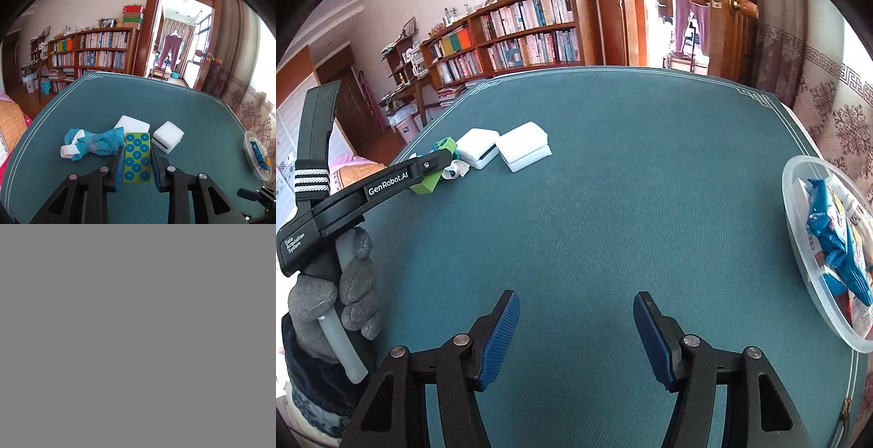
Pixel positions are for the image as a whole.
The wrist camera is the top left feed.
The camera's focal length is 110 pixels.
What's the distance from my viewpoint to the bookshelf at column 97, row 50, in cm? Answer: 104.6 centimetres
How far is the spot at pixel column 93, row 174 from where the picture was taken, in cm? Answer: 7.0 centimetres
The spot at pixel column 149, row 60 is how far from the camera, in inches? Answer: 52.8 inches
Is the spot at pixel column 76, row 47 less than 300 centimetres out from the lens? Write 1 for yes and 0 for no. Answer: 1
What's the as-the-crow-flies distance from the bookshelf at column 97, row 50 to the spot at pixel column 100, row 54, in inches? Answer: 3.4 inches
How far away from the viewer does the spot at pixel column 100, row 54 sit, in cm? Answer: 107.7 centimetres
